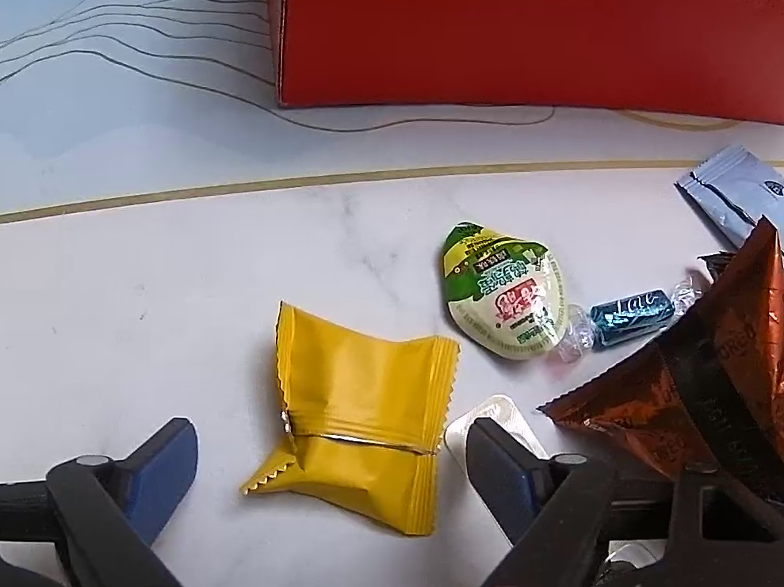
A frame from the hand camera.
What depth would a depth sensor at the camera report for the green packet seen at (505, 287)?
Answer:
17.7 centimetres
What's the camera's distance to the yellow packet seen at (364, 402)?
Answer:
15.5 centimetres
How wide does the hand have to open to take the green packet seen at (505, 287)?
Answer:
4.1 centimetres
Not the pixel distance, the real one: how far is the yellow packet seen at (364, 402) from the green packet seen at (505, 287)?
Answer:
5.8 centimetres
